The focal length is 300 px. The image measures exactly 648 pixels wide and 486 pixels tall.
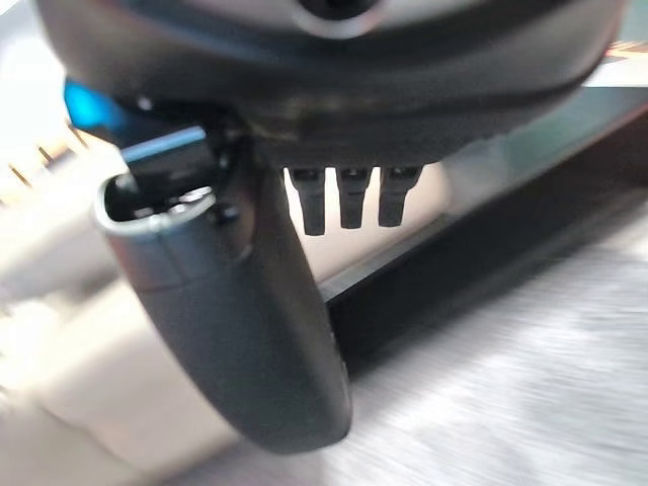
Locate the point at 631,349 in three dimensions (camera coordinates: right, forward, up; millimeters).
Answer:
(389, 377, -123)

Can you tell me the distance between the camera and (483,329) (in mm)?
510

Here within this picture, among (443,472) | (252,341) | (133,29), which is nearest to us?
(133,29)

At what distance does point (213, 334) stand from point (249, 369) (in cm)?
1.3

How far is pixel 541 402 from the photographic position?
0.39m

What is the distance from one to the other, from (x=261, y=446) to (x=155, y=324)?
0.160 feet

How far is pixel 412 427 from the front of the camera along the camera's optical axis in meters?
0.46

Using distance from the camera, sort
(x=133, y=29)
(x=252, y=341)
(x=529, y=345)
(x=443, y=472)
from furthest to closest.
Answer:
1. (x=529, y=345)
2. (x=443, y=472)
3. (x=252, y=341)
4. (x=133, y=29)

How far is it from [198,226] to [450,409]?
50.7cm

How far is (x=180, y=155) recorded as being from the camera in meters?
0.05

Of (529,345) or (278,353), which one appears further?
(529,345)

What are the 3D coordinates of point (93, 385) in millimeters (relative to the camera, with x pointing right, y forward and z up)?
(-306, 416, -181)

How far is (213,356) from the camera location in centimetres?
6.8

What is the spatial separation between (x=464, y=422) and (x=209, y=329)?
48.0cm

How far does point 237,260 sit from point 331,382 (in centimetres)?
5.1

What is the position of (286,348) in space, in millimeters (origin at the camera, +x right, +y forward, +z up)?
(-8, 73, -23)

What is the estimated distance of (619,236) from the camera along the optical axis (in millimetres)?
498

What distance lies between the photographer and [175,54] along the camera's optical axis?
0.04 m

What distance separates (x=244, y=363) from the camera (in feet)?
0.23

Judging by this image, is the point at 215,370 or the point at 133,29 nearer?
the point at 133,29

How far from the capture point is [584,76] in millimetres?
53

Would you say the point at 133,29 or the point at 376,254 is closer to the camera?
the point at 133,29

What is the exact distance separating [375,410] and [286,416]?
49.4cm
